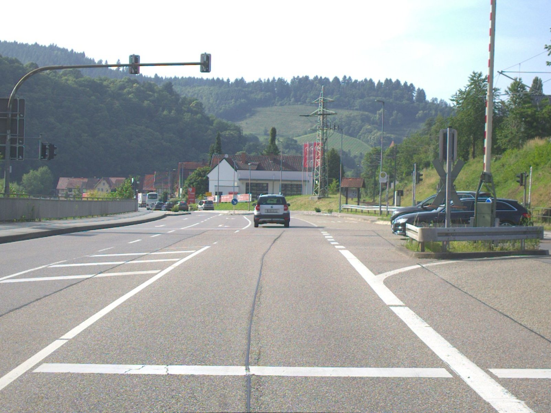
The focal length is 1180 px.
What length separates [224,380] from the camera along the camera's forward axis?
9.39 metres

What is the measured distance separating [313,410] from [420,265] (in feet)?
52.7

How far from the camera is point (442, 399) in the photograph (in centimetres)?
864

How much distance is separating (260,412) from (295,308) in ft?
23.5

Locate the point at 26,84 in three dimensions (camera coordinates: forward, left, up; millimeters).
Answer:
(48996, 10363, 5071)

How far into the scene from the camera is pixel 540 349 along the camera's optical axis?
37.4 feet

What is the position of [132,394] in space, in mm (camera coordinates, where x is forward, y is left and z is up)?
(8639, 1051, -1370)

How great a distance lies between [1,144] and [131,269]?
2464 cm

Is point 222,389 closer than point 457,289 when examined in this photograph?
Yes

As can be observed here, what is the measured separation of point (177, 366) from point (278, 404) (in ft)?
6.20

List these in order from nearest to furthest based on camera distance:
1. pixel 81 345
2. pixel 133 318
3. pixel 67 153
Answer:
pixel 81 345 → pixel 133 318 → pixel 67 153

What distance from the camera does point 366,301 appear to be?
16345mm

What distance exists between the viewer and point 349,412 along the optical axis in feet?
26.7

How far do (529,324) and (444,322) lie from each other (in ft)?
3.18

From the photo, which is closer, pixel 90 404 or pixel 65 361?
pixel 90 404

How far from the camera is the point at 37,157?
4903 centimetres

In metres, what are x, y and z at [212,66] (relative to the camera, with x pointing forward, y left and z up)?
(48.78, 2.61, 5.74)

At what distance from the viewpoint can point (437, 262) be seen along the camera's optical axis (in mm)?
25516

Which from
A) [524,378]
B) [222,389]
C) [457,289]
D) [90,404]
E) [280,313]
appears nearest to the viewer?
[90,404]

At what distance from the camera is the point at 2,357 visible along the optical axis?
10.5 meters

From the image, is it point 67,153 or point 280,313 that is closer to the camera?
point 280,313

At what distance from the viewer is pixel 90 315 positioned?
1406 centimetres

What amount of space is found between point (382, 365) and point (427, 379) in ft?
2.73
